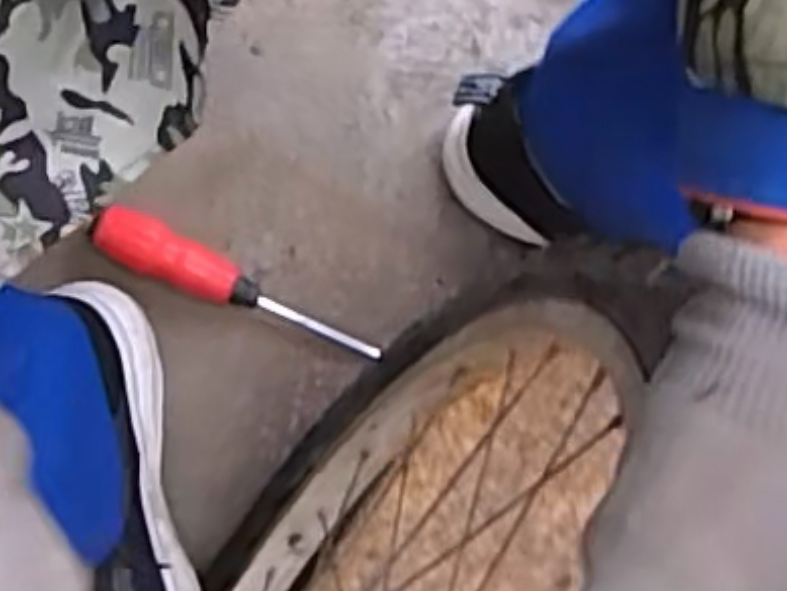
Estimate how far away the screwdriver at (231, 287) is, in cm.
70.4
